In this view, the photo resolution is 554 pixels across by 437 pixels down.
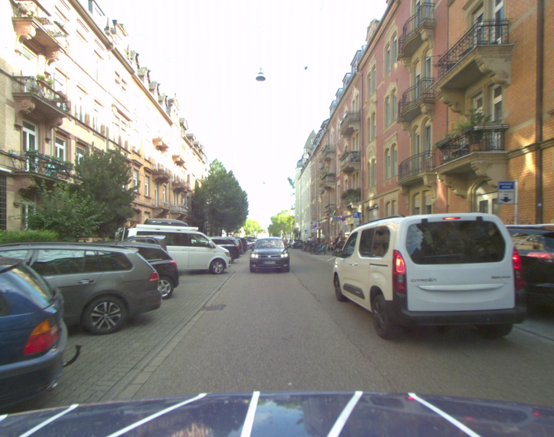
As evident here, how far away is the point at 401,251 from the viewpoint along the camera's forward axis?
13.5 feet

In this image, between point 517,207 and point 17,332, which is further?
point 517,207

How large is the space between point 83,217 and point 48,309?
12256 mm

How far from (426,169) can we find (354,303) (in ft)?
38.6

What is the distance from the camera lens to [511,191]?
32.9ft

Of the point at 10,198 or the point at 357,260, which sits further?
the point at 10,198

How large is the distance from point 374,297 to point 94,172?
1489 cm

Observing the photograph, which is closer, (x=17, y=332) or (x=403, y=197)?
(x=17, y=332)

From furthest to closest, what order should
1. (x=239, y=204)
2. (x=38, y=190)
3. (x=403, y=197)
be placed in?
(x=239, y=204) > (x=403, y=197) > (x=38, y=190)

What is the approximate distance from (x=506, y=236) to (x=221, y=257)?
10.7 meters

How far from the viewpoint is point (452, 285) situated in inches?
157

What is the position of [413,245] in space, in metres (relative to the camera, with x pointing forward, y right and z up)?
(4.11, 1.78, -0.37)

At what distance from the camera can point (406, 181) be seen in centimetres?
1640

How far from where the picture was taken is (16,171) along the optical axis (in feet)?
44.5

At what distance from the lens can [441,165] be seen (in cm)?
1471

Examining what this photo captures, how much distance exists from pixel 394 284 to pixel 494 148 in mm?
10511

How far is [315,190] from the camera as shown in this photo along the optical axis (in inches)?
2010

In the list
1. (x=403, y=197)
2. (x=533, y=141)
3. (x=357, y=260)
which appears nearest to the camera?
(x=357, y=260)

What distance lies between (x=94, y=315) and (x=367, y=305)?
434 centimetres

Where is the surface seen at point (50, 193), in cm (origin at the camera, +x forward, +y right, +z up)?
(1535, -1200, 131)

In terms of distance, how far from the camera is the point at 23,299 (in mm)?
2523

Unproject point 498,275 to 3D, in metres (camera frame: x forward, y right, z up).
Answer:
(4.08, 2.85, -0.76)

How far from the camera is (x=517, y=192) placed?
10.0 m
